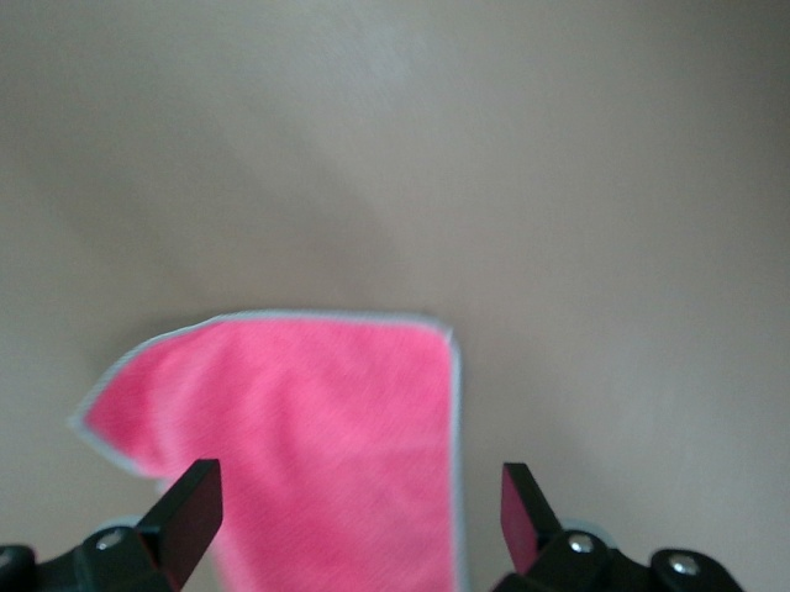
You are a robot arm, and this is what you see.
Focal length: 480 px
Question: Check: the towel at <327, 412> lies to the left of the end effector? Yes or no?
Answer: yes

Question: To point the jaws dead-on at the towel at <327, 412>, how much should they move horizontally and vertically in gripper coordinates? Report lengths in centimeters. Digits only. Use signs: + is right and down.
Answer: -2.9, 2.1

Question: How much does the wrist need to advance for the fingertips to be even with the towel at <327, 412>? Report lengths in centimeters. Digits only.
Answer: 11.4

